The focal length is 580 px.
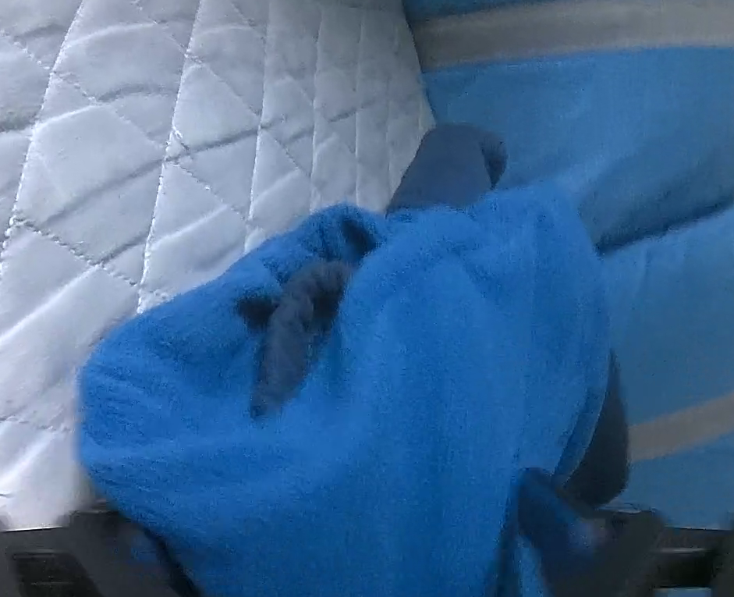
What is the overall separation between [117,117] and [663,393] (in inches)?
19.15

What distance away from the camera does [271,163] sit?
198mm

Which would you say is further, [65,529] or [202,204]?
[202,204]

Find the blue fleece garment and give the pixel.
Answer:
(353, 386)

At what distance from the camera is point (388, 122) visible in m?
0.321

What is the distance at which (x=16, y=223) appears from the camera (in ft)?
0.326

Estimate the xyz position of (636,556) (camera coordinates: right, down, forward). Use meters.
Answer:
(0.041, 0.039, 0.075)

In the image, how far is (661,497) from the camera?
1.642 ft

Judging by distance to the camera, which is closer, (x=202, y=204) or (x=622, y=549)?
(x=622, y=549)

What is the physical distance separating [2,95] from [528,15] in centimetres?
34.1

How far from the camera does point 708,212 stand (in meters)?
0.443

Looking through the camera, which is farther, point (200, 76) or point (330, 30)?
point (330, 30)

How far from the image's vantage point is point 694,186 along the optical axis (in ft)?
1.354

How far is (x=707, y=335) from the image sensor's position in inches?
17.75

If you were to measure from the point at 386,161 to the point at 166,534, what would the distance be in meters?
0.255

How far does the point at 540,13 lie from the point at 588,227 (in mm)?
164

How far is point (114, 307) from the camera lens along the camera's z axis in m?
0.122

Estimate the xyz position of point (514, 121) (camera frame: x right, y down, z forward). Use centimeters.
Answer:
(10.2, -12.4, 38.2)
